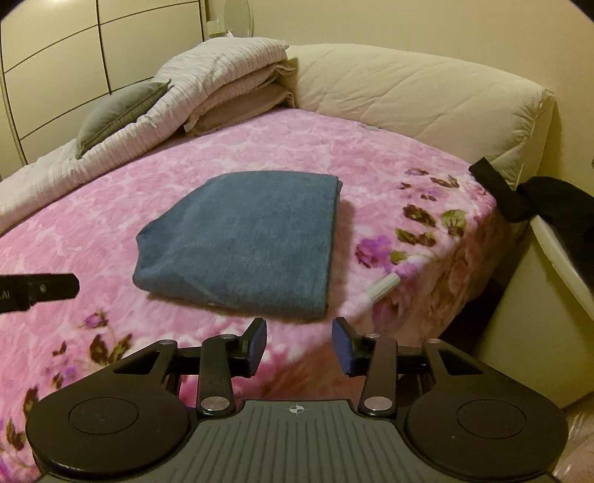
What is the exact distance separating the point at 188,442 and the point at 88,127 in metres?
1.004

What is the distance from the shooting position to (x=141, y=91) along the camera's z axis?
0.700 meters

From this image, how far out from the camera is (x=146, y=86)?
708 millimetres

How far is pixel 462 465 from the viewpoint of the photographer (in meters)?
0.032

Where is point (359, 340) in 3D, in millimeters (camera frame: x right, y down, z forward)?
(26, 30, 96)

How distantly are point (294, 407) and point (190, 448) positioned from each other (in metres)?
0.025

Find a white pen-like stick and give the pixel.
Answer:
[379,292]

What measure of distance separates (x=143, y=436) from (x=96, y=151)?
0.907 meters

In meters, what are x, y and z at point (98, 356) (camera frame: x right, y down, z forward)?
(-0.210, 0.109, 0.237)

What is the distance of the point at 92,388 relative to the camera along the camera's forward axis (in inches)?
2.03

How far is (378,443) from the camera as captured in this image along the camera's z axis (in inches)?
1.69

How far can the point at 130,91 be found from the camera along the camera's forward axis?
692 millimetres

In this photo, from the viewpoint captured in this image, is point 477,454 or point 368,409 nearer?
point 477,454

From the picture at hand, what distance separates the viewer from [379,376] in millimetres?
67

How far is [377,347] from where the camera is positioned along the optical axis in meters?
0.085

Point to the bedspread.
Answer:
(93, 208)

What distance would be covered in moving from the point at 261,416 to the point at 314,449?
1.5 cm
